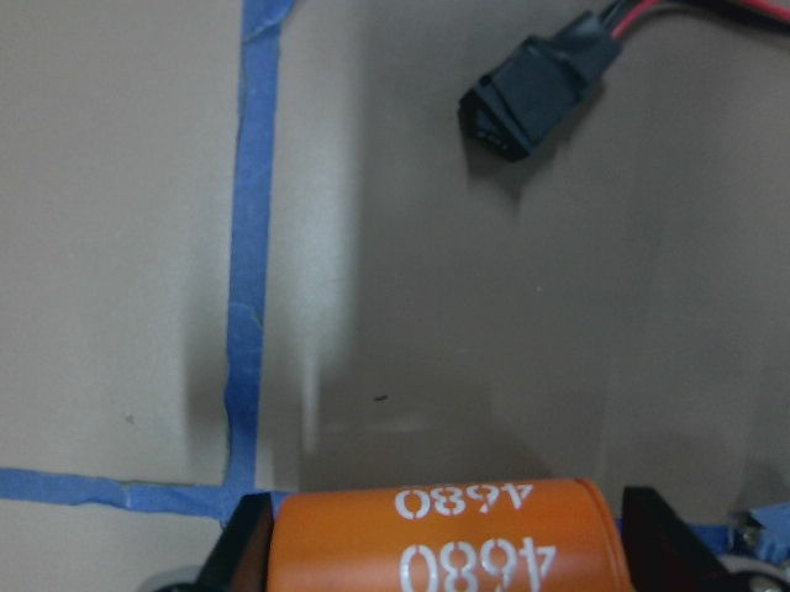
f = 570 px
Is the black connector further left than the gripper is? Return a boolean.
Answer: False
